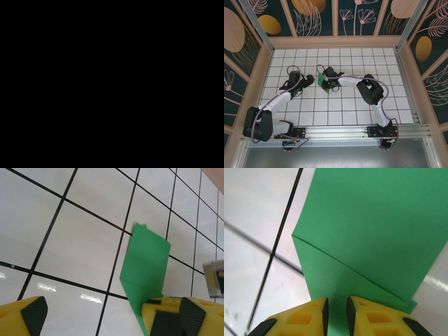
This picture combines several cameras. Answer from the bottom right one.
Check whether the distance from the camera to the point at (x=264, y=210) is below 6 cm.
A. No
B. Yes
A.
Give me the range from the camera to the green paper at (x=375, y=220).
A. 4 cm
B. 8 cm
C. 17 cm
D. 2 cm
B.
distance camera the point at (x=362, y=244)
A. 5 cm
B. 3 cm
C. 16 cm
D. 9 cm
D.
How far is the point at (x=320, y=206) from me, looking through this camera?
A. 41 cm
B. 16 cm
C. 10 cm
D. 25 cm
C.
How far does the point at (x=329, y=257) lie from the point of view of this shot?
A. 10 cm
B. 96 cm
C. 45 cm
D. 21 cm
A.
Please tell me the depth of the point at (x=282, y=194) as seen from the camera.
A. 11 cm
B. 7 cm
A.
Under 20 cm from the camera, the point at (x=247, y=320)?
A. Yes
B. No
A.
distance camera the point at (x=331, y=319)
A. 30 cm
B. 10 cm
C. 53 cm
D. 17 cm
B.
